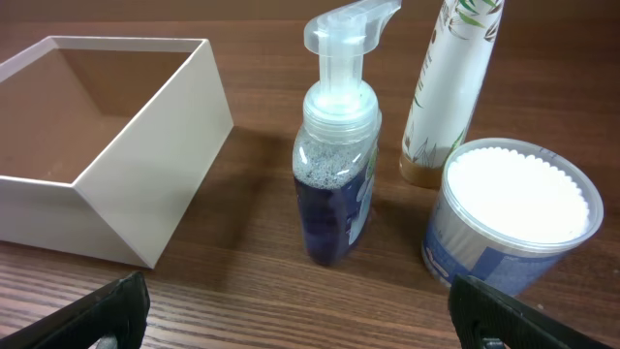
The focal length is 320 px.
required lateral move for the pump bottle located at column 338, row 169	Right
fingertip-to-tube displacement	Right 93 millimeters, up 35 millimeters, forward 145 millimeters
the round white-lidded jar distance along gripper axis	69 millimeters
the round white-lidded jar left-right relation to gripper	Right
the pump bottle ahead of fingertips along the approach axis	83 millimeters
